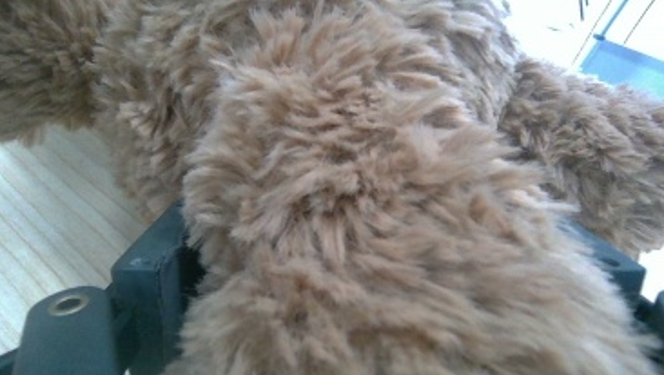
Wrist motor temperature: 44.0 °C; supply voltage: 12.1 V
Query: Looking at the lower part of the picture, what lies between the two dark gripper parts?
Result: A furry brown part of the plush toy lies between the two dark gripper parts.
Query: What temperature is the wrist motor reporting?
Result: The wrist motor is reporting 44.0 °C.
Query: Distance, the furry limb at (x=371, y=249) to the spot at (x=155, y=298)? I need it in centimeters. Just the number.
Result: 3.9
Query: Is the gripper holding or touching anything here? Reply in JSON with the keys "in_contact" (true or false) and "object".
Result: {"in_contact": true, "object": "brown furry plush toy"}
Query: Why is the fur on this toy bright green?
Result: It isn't green; the fur is brown.
Query: For the log: distance between the spot at (x=398, y=211) and the spot at (x=485, y=46)? I need it in centimeters. Just the number.
Result: 4.2
